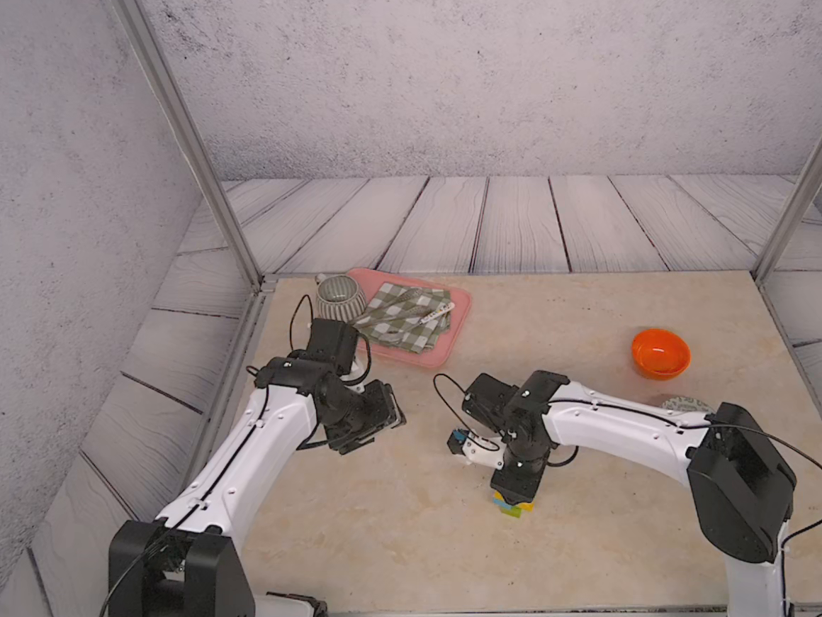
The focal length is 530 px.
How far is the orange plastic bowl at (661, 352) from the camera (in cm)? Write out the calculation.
Edge pixels: (641, 332), (681, 372)
True size: about 10.7 cm
Size in pixels = sqrt((681 - 641)^2 + (372 - 332)^2) = 57 px
Distance = focal length * true size / size in pixels = 530 * 10.7 / 57 = 99.5 cm
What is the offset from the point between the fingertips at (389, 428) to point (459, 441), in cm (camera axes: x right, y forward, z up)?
11.2, -4.4, -1.0
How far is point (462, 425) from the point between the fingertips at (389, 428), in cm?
12.7
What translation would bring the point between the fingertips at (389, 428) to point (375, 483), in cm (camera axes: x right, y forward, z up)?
-3.7, 8.3, -11.2
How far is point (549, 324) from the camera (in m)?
1.16
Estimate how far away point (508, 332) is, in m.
1.14
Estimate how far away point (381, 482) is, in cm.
92.4
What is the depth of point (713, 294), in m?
1.22
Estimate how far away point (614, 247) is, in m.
1.22
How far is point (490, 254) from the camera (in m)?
1.24
